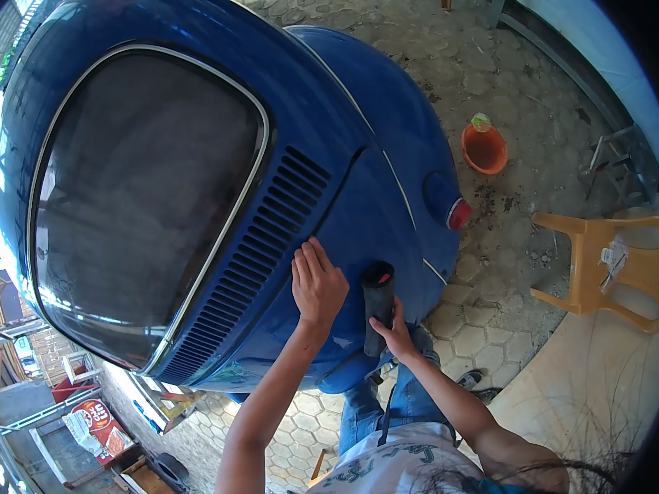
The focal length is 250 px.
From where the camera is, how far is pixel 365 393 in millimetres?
827

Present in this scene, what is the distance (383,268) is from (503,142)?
1003 millimetres

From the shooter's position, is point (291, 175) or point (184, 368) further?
point (184, 368)

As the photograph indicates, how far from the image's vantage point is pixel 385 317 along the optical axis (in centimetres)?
51.8

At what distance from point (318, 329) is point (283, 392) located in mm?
114

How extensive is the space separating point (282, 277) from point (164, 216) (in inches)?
9.02

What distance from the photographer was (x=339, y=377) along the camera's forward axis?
672 millimetres

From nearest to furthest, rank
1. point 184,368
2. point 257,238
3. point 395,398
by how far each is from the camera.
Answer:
1. point 257,238
2. point 184,368
3. point 395,398

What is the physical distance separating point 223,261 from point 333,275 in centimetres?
16.8

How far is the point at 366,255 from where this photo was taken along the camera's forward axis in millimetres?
512

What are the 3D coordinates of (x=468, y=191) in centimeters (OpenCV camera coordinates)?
(71.1, -28.2, 112.4)

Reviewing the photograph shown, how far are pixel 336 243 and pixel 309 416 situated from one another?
5.130ft

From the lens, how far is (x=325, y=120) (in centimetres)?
40.3

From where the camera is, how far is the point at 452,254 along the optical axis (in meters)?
0.907

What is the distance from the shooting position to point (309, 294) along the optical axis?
1.234 feet

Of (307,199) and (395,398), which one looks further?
(395,398)

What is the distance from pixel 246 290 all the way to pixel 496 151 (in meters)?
1.217

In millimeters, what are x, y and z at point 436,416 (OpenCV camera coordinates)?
(257, 375, 442)

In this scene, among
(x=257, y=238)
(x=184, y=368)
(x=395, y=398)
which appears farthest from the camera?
(x=395, y=398)

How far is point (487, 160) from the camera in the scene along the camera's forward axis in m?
0.969

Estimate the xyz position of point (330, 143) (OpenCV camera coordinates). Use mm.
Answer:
(6, -179, 411)

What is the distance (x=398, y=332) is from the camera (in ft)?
1.637
